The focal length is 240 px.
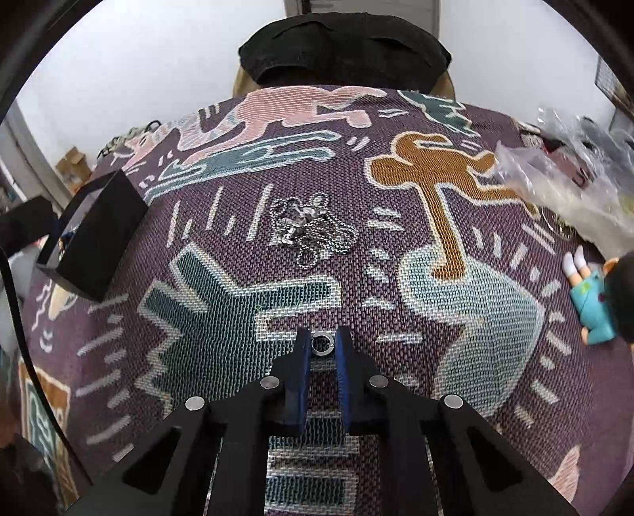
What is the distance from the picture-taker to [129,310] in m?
0.15

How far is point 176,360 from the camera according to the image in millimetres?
127

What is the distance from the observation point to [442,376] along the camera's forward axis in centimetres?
11.1

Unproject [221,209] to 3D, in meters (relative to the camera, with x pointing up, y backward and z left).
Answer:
(0.054, -0.192, 0.085)

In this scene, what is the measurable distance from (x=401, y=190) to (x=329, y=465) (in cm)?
19.6

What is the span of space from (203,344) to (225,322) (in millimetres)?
20

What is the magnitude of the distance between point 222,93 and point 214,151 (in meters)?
1.49

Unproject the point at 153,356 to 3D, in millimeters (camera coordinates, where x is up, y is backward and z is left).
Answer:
(-56, -129, 112)

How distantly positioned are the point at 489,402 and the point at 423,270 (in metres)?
0.09

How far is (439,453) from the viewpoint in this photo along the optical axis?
2.03 inches

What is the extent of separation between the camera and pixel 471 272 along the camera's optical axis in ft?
0.46

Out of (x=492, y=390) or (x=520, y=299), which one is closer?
(x=492, y=390)

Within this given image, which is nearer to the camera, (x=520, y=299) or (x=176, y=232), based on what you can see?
(x=520, y=299)

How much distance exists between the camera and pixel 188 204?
0.664 feet

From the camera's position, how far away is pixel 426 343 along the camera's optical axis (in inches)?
4.79

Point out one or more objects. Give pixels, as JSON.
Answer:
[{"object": "silver chain necklace", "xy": [309, 228]}, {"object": "small silver ring", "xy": [322, 343]}]

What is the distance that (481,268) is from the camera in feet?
0.46

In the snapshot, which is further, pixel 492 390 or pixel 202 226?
pixel 202 226
